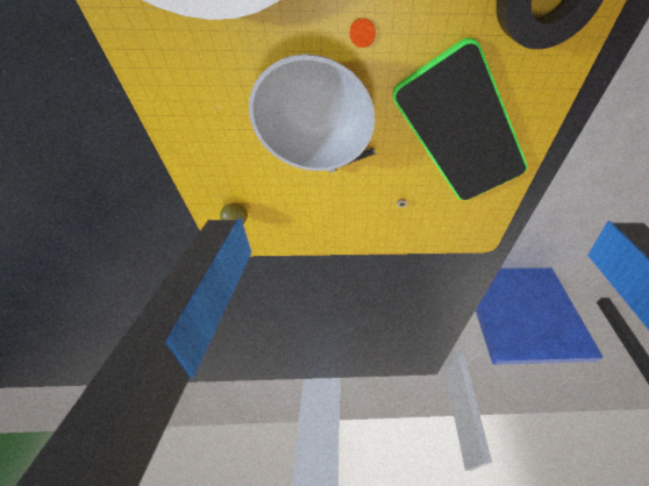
gripper pushed 40 centimetres where it points... still short of the phone located at [462, 120]? Answer yes or no.
no
whats the distance to the ball located at [234, 212] from the gripper fingers
(Unit: centimeters) A rough figure will do. Number only.
27
Is the fingertip distance to the coin located at [362, 33] shorter than 40 centimetres? Answer yes or no.
yes
